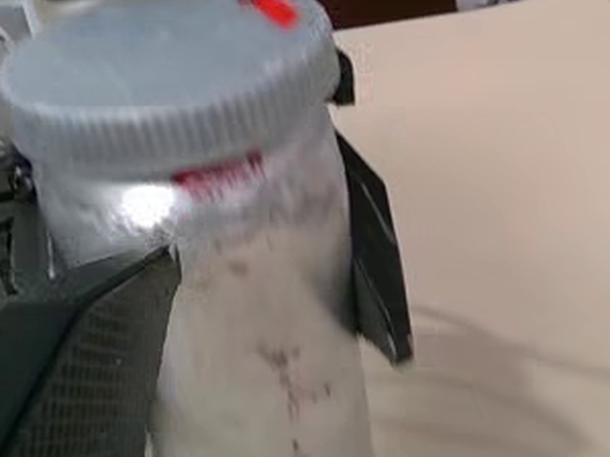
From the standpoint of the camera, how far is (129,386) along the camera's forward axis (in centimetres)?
8.7

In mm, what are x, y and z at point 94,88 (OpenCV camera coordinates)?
(-28, -19, 111)

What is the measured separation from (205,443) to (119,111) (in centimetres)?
5.5

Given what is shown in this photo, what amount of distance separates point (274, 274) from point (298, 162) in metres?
0.02

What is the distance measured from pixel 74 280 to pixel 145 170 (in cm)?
2.7

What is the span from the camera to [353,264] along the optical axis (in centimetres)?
13.8

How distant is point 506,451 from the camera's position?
29.0 centimetres

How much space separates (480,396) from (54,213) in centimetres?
23.0

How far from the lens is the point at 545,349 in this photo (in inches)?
12.82

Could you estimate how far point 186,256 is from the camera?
11.4cm

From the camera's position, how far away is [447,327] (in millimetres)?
345

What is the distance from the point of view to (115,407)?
8.3 cm

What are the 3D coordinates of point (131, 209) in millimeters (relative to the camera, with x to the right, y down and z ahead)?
(-23, -3, 111)

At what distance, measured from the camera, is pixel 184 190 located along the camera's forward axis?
0.11m

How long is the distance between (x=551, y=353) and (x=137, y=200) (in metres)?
0.25

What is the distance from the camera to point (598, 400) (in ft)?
0.99

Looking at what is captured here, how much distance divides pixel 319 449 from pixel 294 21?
0.231 feet

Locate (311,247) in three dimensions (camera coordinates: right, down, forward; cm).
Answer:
(0.1, 0.3, 12.3)
